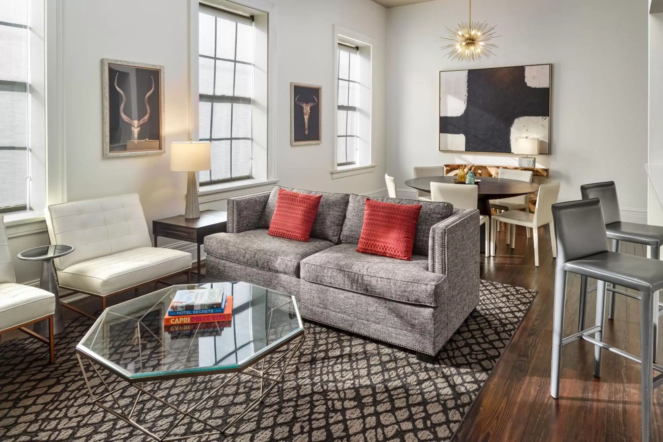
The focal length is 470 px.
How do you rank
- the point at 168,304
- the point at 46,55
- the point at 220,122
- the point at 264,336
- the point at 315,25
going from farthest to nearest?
the point at 315,25
the point at 220,122
the point at 46,55
the point at 168,304
the point at 264,336

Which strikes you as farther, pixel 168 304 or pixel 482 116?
pixel 482 116

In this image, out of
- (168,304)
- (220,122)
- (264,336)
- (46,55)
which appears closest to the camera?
(264,336)

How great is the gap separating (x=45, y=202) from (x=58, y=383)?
1.54 metres

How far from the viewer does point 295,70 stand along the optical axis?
5.71 meters

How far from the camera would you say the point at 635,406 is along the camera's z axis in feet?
7.36

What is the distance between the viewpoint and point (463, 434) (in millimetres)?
2061

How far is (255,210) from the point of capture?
4.06 m

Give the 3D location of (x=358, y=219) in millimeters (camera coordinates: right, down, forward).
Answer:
(204, -13, 3615)

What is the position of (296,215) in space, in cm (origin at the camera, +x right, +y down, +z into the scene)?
(-28, -4, 375)

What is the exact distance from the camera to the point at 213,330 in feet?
7.07

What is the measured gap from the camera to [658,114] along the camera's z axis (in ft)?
11.3

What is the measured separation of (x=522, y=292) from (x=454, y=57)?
4.36 m

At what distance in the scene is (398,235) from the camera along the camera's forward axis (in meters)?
3.22

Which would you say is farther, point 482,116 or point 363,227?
point 482,116

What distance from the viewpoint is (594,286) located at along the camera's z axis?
2984mm

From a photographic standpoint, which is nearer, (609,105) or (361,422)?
(361,422)

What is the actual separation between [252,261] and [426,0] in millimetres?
5541

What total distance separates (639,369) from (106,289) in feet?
10.4

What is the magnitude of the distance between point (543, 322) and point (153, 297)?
8.35 feet

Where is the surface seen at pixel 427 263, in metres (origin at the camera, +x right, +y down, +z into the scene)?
(0.61, 0.27, 3.04)

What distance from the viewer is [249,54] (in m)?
5.29

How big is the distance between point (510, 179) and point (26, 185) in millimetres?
5016
